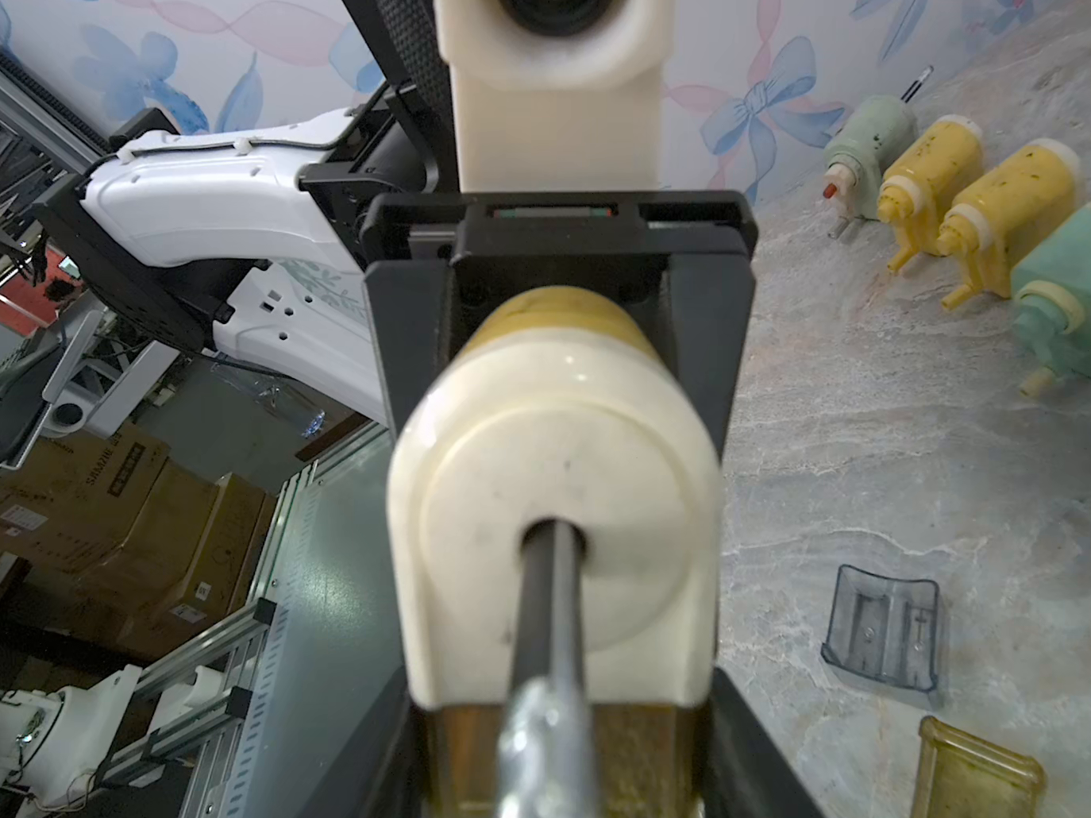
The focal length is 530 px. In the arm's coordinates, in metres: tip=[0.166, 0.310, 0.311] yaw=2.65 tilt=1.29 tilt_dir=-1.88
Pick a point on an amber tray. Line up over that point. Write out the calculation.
Amber tray: pixel (641, 773)
Going straight down, the gripper lands at: (577, 696)
Error right in the picture ≈ 0.014 m
Error up in the picture ≈ -0.013 m
Picture right, in the arm's axes = (cos(yaw), sin(yaw)) = (cos(2.65), sin(2.65)) = (-0.882, 0.472)
Picture up, in the arm's axes = (-sin(yaw), cos(yaw)) = (-0.472, -0.882)
Move = error right · picture right + error up · picture up = 0.014 · (-0.882, 0.472) + (-0.013) · (-0.472, -0.882) = (-0.006, 0.018) m
Goal = tip + move = (0.166, 0.310) + (-0.006, 0.018) = (0.160, 0.328) m
Distance to move = √((-0.006)² + 0.018²) = 0.019 m
Lined up before moving (within 0.02 m)? 0.019 < 0.02, so yes
